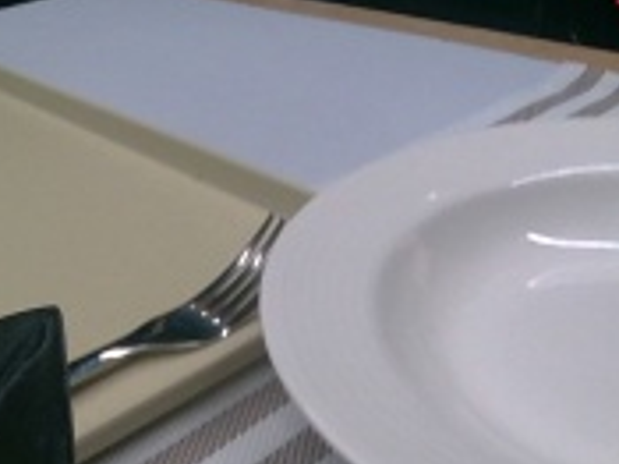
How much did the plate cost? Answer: Can't tell from the photo.
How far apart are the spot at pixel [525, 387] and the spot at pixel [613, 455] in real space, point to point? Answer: approx 3.0 cm
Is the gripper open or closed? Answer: I can't tell, because too little of the gripper is clearly in view.
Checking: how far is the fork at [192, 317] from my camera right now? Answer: The fork at [192, 317] sits about 24.5 cm away.
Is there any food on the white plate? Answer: No, none is visible.
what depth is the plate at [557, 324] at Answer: The depth is 22.9 cm.
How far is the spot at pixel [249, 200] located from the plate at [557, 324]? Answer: Just about 14.0 cm.
